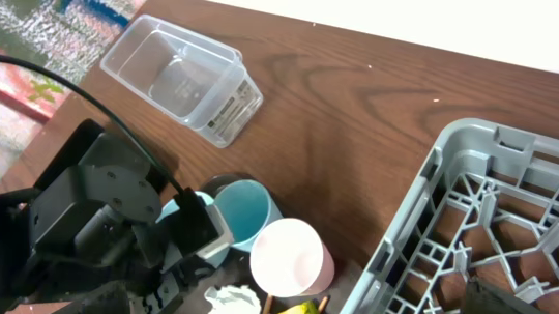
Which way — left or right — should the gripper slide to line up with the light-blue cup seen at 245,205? left
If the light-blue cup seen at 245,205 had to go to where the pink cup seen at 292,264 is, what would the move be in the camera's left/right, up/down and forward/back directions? right 0.056 metres, down 0.056 metres, back 0.058 metres
